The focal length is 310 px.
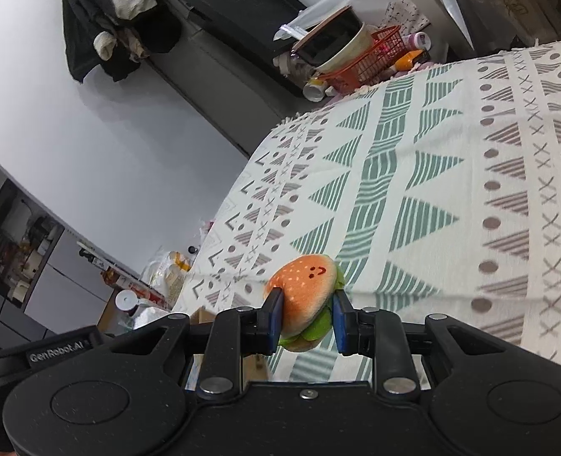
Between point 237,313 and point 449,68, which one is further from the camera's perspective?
point 449,68

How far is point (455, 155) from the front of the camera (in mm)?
317

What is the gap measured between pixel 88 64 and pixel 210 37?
76.1cm

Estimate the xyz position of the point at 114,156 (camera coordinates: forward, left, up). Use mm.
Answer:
(1349, 820, 340)

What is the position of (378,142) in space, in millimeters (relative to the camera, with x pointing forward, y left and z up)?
(447, -147, 129)

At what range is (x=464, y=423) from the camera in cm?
4.0

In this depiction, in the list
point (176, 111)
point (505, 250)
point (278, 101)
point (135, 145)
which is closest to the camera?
point (505, 250)

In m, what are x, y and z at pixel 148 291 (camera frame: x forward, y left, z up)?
(1.676, 0.766, -0.365)

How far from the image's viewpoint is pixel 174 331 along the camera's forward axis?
83 millimetres

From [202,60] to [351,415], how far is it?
5.095 ft

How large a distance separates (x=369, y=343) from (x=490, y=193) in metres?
0.260

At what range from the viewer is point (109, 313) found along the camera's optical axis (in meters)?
2.301

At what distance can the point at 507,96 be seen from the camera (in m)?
0.300

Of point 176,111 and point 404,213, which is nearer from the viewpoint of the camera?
point 404,213

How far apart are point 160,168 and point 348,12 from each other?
1.264 metres

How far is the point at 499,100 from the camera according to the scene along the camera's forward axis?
1.009ft

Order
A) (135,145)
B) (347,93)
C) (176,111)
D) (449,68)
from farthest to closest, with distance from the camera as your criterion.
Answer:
(176,111)
(135,145)
(347,93)
(449,68)

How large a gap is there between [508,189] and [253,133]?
1.529m

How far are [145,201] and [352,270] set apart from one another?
4.463ft

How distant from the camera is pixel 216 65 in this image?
1307mm

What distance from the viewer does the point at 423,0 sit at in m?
0.407

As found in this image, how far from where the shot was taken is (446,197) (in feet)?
0.974

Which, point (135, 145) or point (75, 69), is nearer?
point (75, 69)
